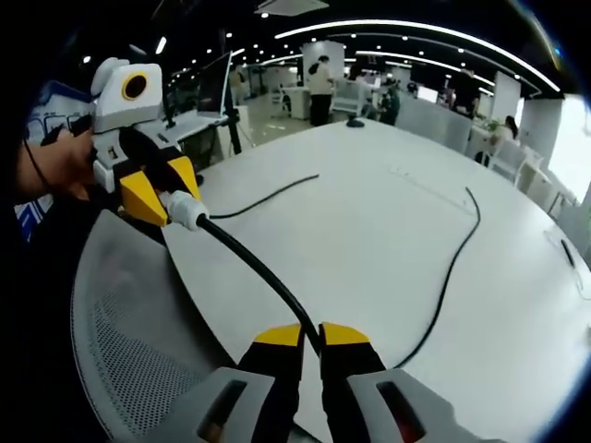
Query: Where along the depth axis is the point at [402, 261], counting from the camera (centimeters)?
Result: 29.6 centimeters.
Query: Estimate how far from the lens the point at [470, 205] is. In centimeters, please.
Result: 41.0 centimeters.
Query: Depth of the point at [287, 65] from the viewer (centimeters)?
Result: 406.7 centimeters.
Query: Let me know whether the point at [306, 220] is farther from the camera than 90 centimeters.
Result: No.
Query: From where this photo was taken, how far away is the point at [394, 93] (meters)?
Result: 2.010 meters.
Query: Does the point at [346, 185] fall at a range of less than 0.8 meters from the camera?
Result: Yes.
